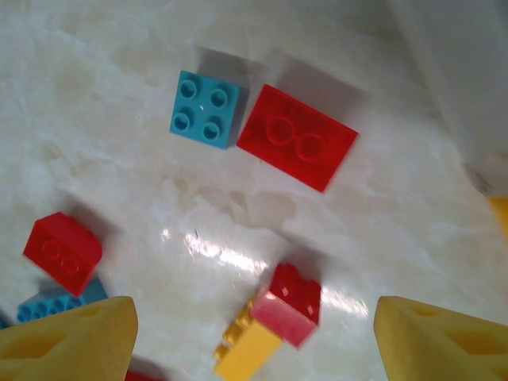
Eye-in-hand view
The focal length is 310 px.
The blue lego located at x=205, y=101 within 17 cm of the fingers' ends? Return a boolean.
true
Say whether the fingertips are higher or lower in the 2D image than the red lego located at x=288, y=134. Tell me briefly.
The fingertips are lower in the 2D image.
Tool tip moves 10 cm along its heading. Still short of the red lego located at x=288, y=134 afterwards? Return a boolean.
false
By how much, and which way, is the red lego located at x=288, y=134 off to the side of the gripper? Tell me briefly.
Something like 1.6 cm to the right.
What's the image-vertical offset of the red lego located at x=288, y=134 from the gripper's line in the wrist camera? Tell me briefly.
A correction of 3.4 cm up.
